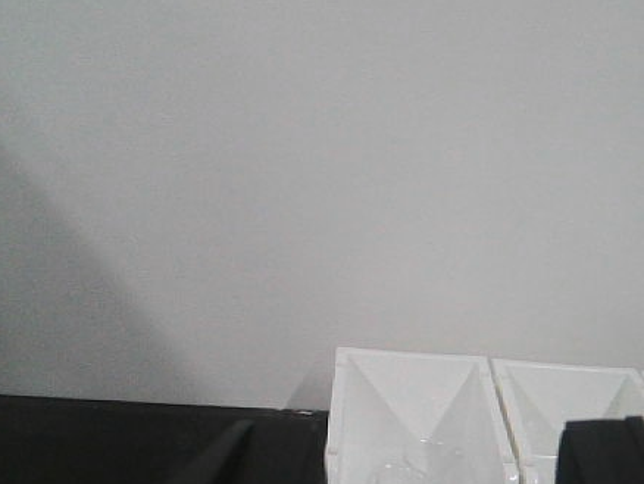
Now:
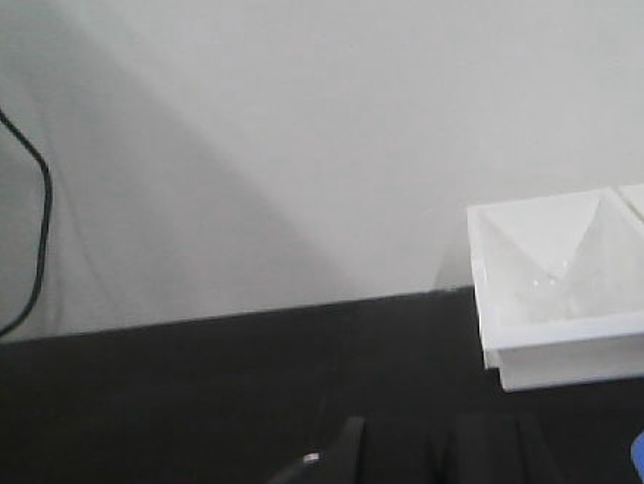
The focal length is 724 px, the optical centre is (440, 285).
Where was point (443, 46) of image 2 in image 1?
[346, 178]
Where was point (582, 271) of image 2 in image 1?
[441, 440]
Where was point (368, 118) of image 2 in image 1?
[251, 230]
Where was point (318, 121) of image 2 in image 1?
[194, 221]
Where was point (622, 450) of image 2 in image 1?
out of view
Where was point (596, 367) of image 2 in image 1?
out of view
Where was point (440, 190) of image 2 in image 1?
[314, 315]
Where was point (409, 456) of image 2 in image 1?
on the gripper
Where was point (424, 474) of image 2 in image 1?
on the gripper
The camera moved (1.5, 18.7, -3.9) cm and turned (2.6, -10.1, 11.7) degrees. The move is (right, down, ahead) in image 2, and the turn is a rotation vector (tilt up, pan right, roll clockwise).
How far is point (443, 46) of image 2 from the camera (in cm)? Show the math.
In image 1: (346, 178)
Lens distortion: small
Without the rotation = (346, 178) rotated by (-2.6, 10.1, -11.7) degrees = (457, 220)
Shift in y = 220 - 46 = 174 px
Pixels from centre = 220 - 285 = -65 px
Depth = (focal length · move down - pixels from centre · move ahead) / shift = (724 · 18.7 - (-65) · (-3.9)) / 174 = (13538.8 - 253.5) / 174 = 13285.3 / 174 = 76.4 cm
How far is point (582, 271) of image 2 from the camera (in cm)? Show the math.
In image 1: (441, 440)
Lens distortion: small
Without the rotation = (441, 440) rotated by (-2.6, 10.1, -11.7) degrees = (606, 461)
Shift in y = 461 - 271 = 190 px
Pixels from centre = 461 - 285 = 176 px
Depth = (focal length · move down - pixels from centre · move ahead) / shift = (724 · 18.7 - 176 · (-3.9)) / 190 = (13538.8 - (-686.4)) / 190 = 14225.2 / 190 = 74.9 cm
